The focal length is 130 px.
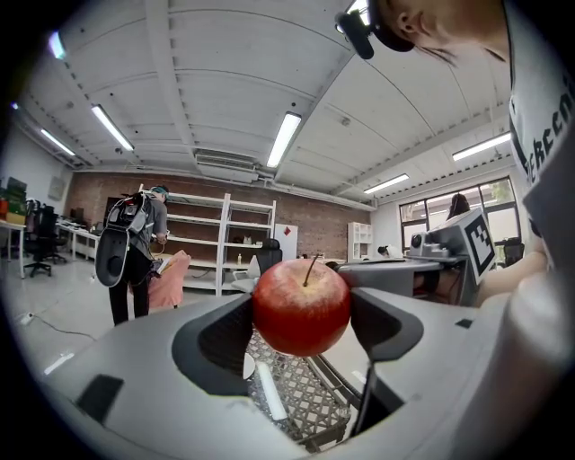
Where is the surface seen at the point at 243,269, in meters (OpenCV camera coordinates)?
(-1.013, 0.801, 2.465)

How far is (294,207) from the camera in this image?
3.467m

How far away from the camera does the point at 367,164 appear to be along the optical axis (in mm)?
2453

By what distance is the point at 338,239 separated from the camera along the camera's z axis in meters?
3.939

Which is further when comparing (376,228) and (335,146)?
(376,228)

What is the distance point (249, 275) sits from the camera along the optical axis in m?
2.159

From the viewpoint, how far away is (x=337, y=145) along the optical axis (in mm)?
2035

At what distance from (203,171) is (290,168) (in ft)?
6.148

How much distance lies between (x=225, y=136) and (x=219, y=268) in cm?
221.7

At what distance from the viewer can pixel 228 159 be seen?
7.242ft

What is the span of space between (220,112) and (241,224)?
5.909 ft

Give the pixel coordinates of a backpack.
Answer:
[111,255]

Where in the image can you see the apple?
[301,305]

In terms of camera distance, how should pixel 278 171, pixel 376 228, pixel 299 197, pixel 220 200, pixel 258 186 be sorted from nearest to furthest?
1. pixel 220 200
2. pixel 278 171
3. pixel 258 186
4. pixel 299 197
5. pixel 376 228

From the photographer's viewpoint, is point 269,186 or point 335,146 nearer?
point 335,146

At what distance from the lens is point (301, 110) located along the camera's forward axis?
1406 mm

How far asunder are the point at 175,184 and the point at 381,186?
4594 mm

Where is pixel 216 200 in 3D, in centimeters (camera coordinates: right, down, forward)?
(-146.8, -49.5, 224.7)

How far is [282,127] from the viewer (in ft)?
4.563
